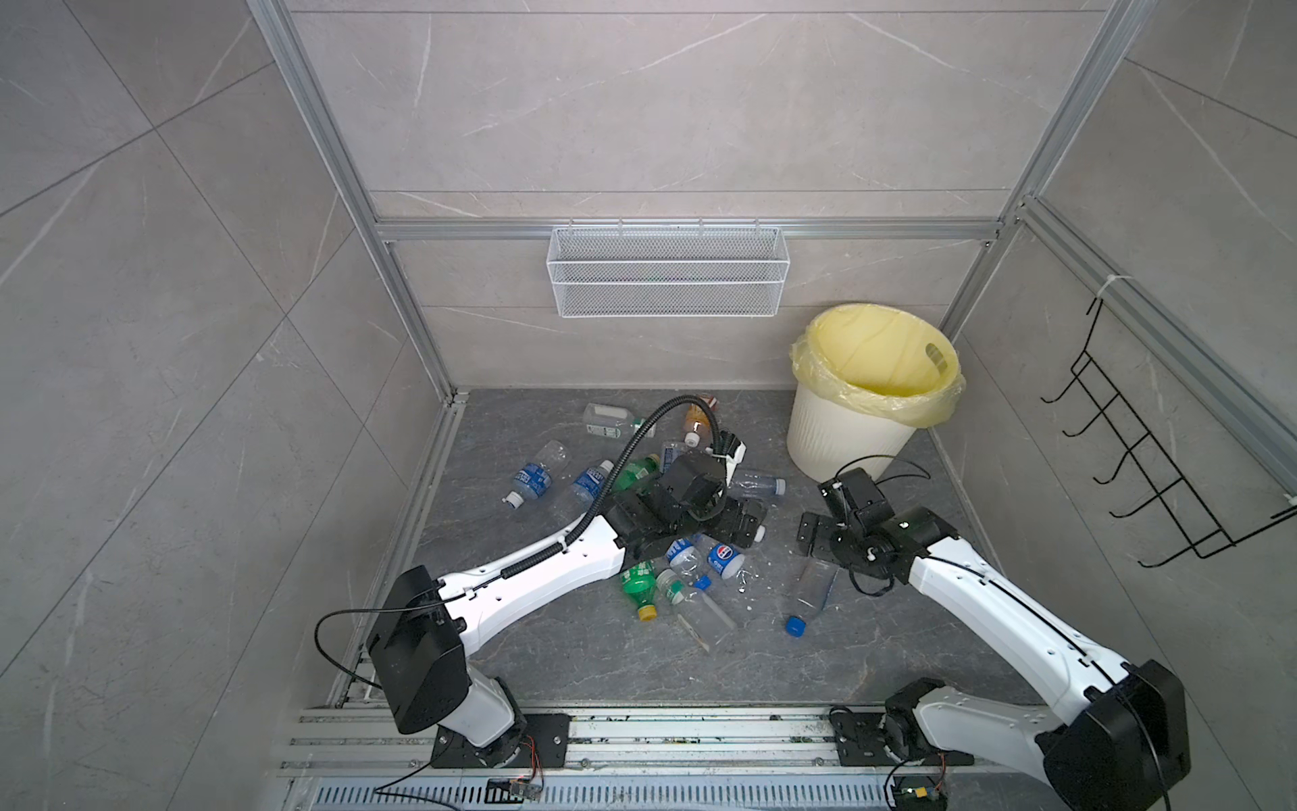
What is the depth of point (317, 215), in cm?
82.4
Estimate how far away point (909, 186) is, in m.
0.895
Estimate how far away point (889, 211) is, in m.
0.926
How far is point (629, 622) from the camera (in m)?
0.868
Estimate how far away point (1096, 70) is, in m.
0.740
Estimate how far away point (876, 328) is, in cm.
98.9
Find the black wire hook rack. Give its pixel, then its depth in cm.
(1114, 423), 73.8 cm
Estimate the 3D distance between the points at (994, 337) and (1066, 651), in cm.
75.6
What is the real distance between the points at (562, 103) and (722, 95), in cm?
25.4
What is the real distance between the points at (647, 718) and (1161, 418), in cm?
85.8
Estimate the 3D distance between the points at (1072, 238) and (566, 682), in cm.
108.4
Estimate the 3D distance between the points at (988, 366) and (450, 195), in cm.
111.8
